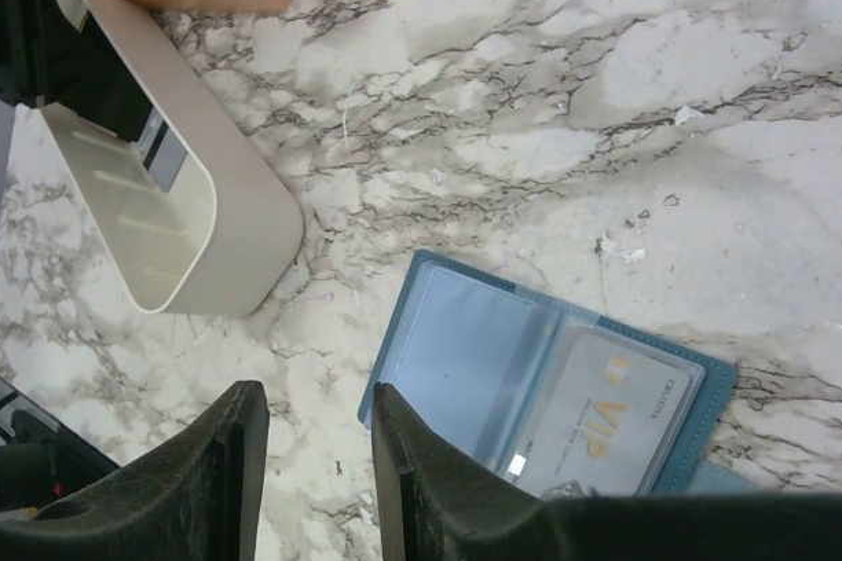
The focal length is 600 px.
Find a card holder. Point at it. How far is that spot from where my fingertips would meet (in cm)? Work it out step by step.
Where the fingertips would meet: at (316, 392), depth: about 14.9 cm
Card holder: at (502, 360), depth: about 28.8 cm
Forward = object depth - fingertip depth = 28.8 - 14.9 = 13.9 cm
Right of the fingertips: about 8.5 cm
Down from the fingertips: about 0.2 cm
Distance = sqrt(forward^2 + right^2 + down^2) = sqrt(13.9^2 + 8.5^2 + 0.2^2) = 16.3 cm
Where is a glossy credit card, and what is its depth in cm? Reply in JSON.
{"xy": [607, 410], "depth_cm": 26.2}
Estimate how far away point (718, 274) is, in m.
0.244
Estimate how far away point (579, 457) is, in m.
0.267
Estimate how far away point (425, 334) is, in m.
0.314
